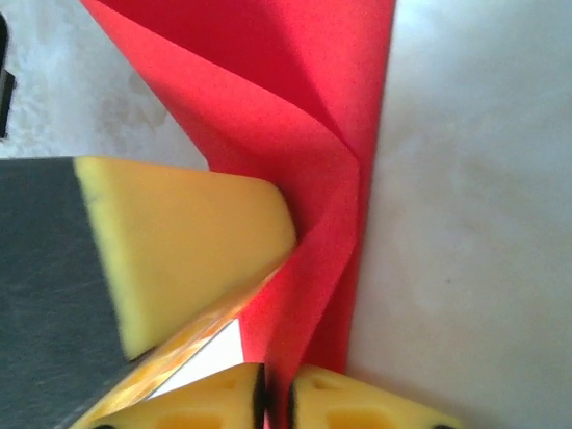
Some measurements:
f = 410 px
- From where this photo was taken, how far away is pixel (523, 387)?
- 0.061 meters
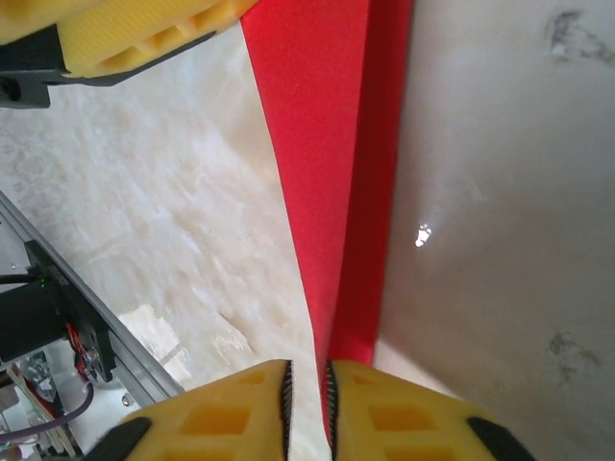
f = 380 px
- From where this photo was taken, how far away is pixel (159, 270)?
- 0.197 meters
